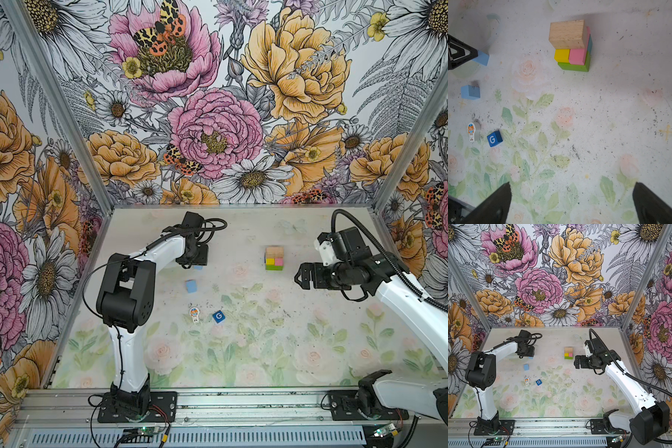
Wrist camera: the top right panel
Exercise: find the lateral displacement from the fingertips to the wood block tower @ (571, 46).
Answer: Right: 0.1 centimeters.
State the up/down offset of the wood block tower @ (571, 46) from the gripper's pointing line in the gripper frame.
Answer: Up: 9.4 centimeters.
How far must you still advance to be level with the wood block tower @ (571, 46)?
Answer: 19.2 centimeters.
